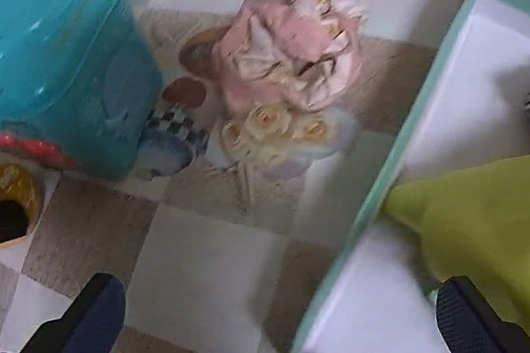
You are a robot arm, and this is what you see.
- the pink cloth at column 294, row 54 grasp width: 75 mm
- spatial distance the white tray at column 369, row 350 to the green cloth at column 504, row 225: 77 mm
